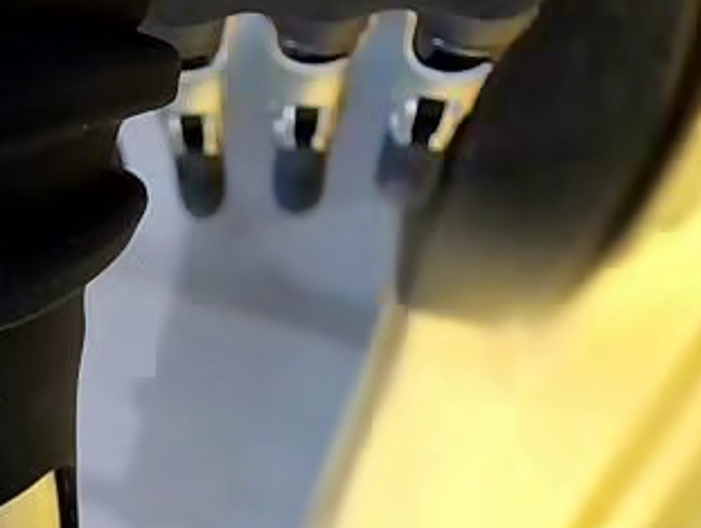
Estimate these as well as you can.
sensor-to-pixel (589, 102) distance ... 7.5 in.
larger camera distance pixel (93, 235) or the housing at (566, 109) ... The housing at (566, 109).
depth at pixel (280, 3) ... 3.5 in.
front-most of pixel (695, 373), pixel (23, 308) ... Pixel (23, 308).
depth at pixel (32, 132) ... 2.1 in.
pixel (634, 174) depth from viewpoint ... 7.6 in.
